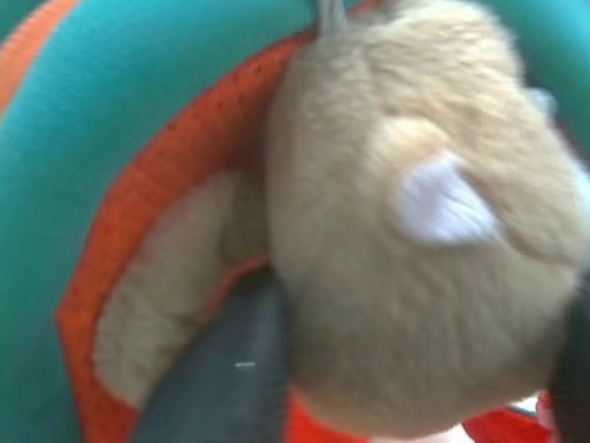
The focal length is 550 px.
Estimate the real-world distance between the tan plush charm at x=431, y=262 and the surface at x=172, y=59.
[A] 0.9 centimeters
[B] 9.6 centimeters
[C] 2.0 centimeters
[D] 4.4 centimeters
[D]
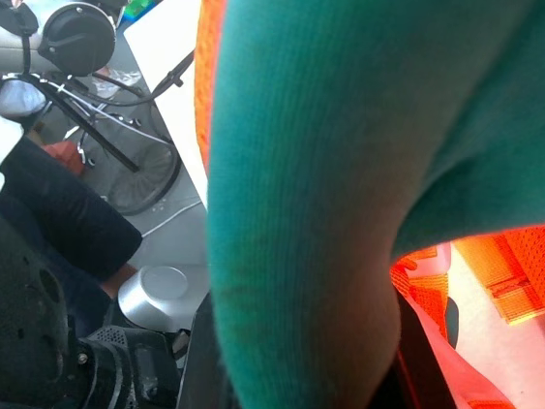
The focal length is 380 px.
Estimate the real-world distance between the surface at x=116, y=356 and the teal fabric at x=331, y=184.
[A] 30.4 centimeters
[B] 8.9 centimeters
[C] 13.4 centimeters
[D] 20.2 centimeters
[A]
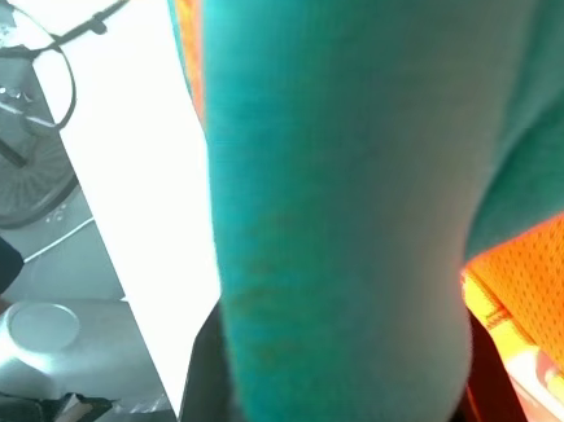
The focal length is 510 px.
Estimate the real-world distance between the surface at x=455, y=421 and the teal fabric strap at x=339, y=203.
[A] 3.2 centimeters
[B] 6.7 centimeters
[A]
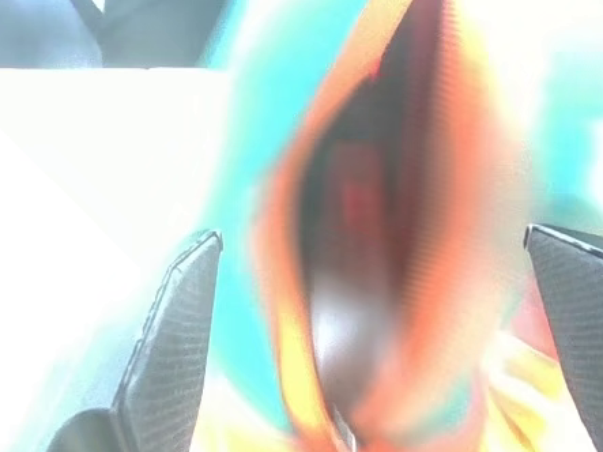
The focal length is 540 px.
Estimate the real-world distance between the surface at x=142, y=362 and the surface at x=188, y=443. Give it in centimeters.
2.3 centimeters
